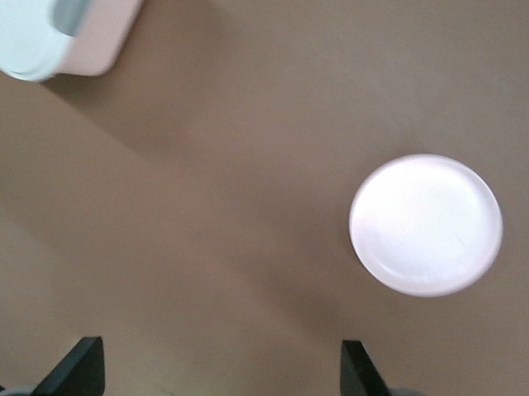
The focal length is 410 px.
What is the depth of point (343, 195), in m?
0.572
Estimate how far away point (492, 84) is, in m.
0.500
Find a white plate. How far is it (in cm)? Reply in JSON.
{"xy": [426, 218], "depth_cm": 53.9}
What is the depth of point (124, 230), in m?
0.685
